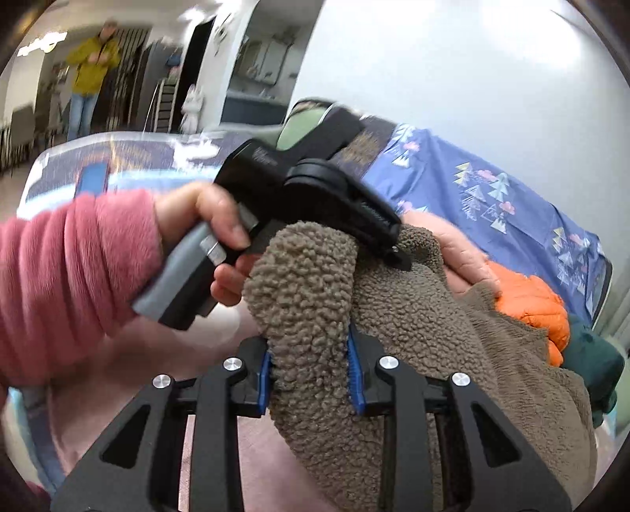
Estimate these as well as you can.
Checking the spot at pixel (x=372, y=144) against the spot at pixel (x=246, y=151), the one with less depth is the spot at pixel (x=246, y=151).
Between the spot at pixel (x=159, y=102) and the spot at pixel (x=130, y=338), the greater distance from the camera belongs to the spot at pixel (x=159, y=102).
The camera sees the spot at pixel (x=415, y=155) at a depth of 106.5 cm.
